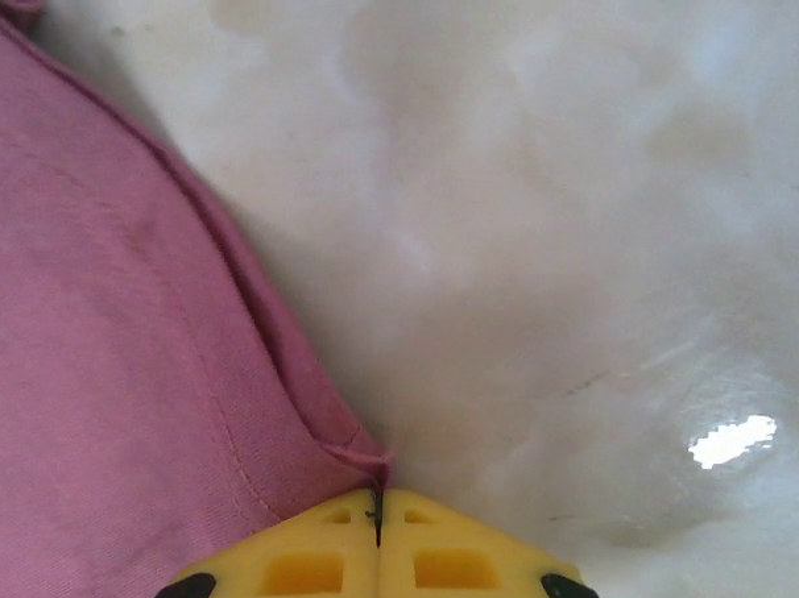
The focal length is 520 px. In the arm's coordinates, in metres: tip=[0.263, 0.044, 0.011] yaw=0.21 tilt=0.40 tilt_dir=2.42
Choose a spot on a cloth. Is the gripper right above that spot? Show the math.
Cloth: at (149, 408)
Spot straight below the gripper: (383, 511)
Gap right in the picture ≈ -0.047 m
Gap up in the picture ≈ 0.017 m
Picture right, in the arm's axes = (cos(yaw), sin(yaw)) = (cos(0.21), sin(0.21)) = (0.978, 0.208)
Picture up, in the arm's axes = (-sin(yaw), cos(yaw)) = (-0.208, 0.978)
Move = gap right × picture right + gap up × picture up = -0.047 × (0.978, 0.208) + 0.017 × (-0.208, 0.978) = (-0.050, 0.007) m
Goal = tip + move = (0.263, 0.044) + (-0.050, 0.007) = (0.213, 0.051) m
Distance to move = √((-0.050)² + 0.007²) = 0.050 m
Lined up (within 0.02 m)? 0.050 ≥ 0.02, so no
